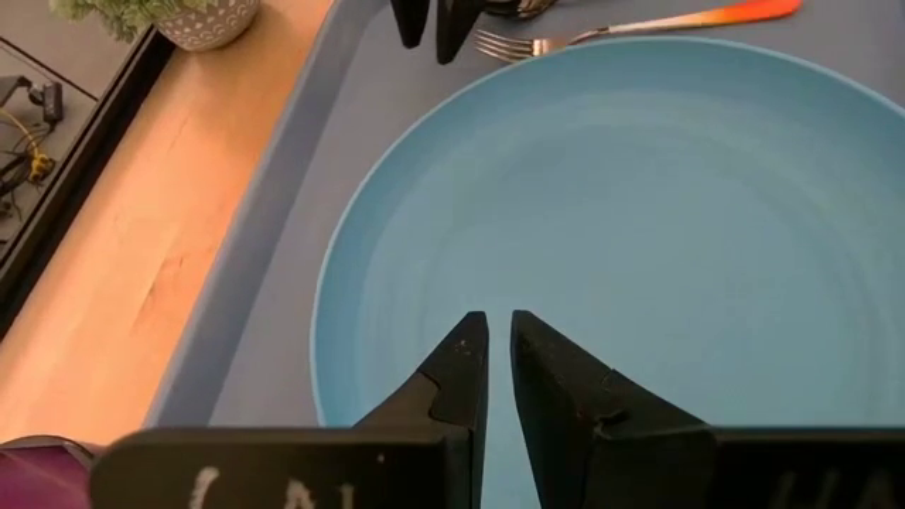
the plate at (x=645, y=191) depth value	215 millimetres
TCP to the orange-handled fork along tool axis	216 millimetres
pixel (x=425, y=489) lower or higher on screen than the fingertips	lower
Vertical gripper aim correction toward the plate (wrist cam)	up
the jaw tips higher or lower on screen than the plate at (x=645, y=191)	lower
